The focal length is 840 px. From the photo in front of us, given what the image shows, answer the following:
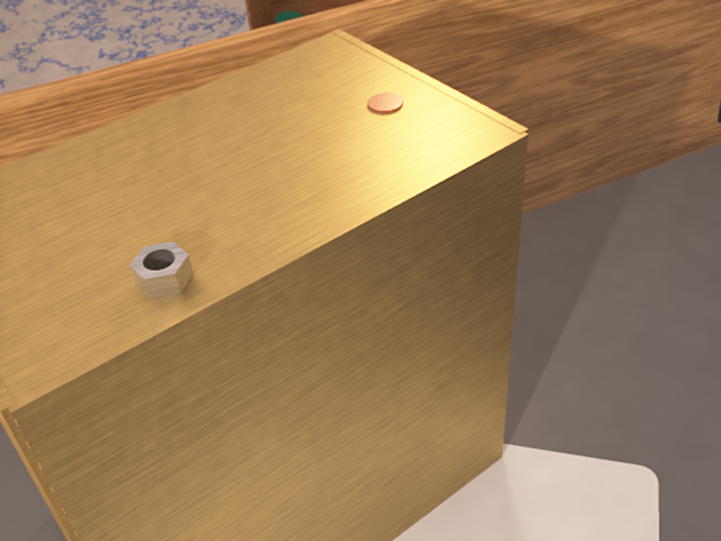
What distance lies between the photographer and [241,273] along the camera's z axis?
16.81 inches

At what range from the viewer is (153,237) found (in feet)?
1.489

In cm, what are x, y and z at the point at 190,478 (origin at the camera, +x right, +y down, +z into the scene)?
(-9.5, 11.7, 46.9)

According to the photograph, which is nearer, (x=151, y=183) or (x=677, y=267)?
(x=151, y=183)

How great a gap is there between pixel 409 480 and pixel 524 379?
0.657ft

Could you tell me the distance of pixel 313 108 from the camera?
21.42 inches

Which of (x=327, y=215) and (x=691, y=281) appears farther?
(x=691, y=281)

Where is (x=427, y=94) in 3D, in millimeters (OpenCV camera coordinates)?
(44, -116, 549)

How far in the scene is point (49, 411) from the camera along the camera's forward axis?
381 mm

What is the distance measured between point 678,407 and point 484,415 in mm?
209

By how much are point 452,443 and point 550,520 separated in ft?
0.357

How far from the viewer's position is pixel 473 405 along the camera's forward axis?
640 millimetres

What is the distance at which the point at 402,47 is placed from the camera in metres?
0.980

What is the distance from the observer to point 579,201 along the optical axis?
98.6cm

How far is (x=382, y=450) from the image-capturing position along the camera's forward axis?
0.588 metres

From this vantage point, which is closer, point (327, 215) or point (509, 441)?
point (327, 215)

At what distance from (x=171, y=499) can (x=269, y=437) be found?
6.6cm
